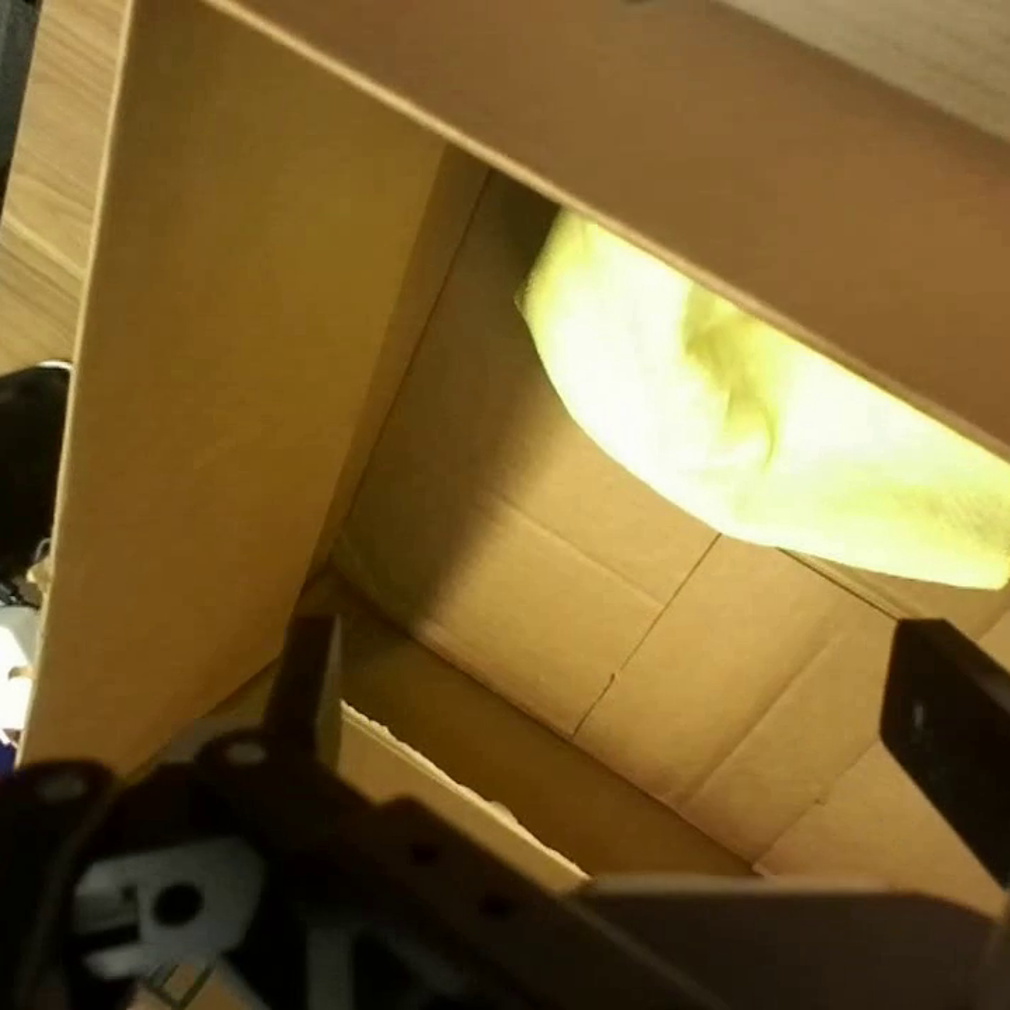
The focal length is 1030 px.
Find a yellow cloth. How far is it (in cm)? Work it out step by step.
Position in the image: (758, 432)
Edges: (522, 298), (1007, 580)
Span in the image = √((1007 - 522)² + (580 - 298)²) = 561 px
Actual span ≈ 21.5 cm
Depth = focal length · actual span / span in the image = 1030 · 21.5 / 561 = 39.5 cm
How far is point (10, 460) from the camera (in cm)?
60.2
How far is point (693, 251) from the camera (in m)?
0.174
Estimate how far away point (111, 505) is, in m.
0.302
